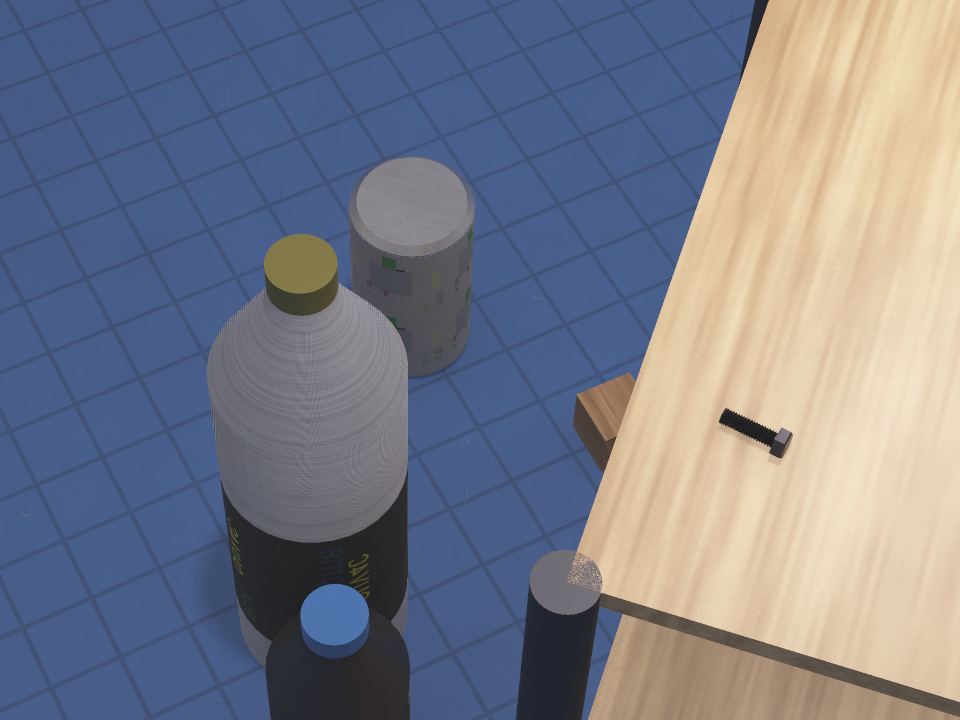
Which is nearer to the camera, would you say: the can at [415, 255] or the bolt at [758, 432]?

The bolt, by the look of it.

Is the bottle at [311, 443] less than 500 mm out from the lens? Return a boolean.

False

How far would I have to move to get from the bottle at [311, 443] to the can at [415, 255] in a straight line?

They're about 225 mm apart.

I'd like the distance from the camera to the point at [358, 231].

Its depth is about 1162 mm.

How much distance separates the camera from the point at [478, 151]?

It's roughly 1344 mm from the lens.

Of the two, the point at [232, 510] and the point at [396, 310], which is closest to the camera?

Closer: the point at [232, 510]

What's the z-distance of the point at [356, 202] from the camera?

Maybe 1168 mm.

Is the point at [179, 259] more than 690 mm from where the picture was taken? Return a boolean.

True

